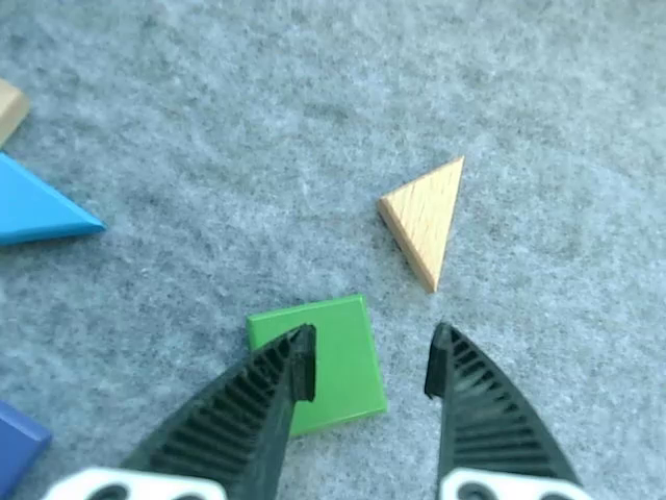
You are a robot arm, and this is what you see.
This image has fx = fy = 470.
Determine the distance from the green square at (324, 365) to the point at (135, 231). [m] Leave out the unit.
0.07
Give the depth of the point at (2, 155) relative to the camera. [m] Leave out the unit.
0.13
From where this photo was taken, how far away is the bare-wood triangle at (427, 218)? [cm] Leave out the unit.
15
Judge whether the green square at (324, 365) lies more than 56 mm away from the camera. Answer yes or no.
Yes
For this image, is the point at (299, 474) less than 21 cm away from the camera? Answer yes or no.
Yes
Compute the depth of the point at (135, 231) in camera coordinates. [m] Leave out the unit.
0.14
